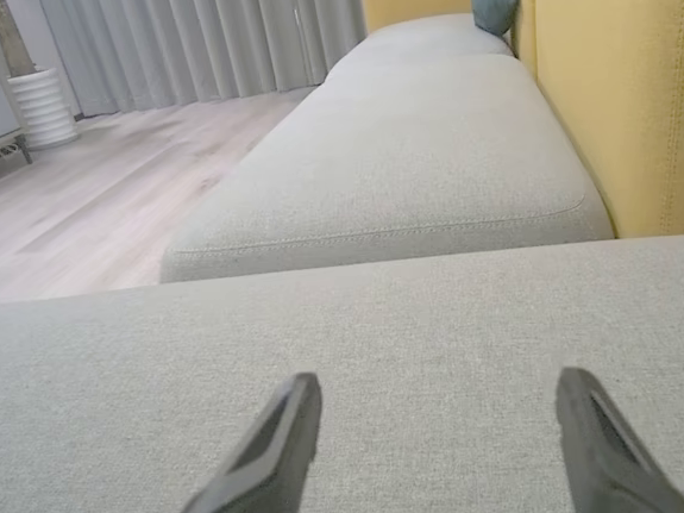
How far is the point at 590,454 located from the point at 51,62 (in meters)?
4.54

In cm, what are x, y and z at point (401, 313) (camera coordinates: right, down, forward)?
(4.2, 4.0, 40.9)

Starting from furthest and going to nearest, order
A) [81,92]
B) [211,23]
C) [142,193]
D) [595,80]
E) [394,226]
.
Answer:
[81,92]
[211,23]
[142,193]
[595,80]
[394,226]

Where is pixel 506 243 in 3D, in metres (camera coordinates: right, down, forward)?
(0.188, -0.016, 0.660)

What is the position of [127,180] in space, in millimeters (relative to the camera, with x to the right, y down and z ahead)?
(-848, -293, 2573)

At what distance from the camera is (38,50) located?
12.854 ft

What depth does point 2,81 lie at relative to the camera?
320.7cm

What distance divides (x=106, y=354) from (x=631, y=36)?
0.58 metres

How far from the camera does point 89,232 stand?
204.1cm

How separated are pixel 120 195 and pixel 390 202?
74.40 inches

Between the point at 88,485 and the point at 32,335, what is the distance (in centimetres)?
23.4

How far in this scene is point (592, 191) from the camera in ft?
2.28

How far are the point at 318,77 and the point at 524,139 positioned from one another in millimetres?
3278

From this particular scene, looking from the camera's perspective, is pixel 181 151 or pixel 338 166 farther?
pixel 181 151

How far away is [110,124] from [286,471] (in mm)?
4160

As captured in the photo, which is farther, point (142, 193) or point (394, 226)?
point (142, 193)

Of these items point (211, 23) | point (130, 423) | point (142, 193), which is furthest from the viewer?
point (211, 23)

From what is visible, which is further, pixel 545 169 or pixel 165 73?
pixel 165 73

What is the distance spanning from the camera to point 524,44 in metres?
1.70

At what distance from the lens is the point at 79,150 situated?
337.4 centimetres

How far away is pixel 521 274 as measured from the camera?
0.44 metres

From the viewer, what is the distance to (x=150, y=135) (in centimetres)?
336.2

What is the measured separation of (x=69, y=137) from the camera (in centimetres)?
361.9
